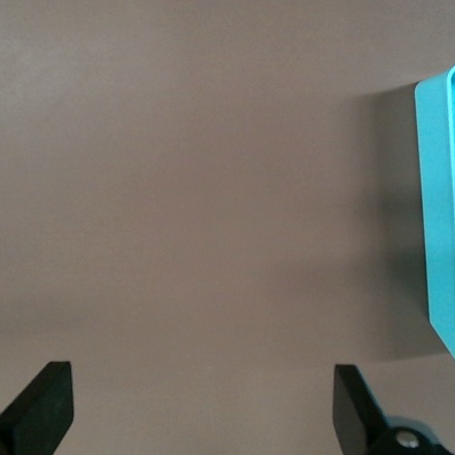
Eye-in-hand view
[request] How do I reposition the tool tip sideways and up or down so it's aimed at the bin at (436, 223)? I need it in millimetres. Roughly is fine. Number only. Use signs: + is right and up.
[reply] [233, 9]
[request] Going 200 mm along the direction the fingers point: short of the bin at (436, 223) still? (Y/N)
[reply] Y
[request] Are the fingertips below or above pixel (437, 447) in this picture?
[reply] above
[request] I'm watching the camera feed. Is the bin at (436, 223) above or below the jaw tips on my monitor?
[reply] above
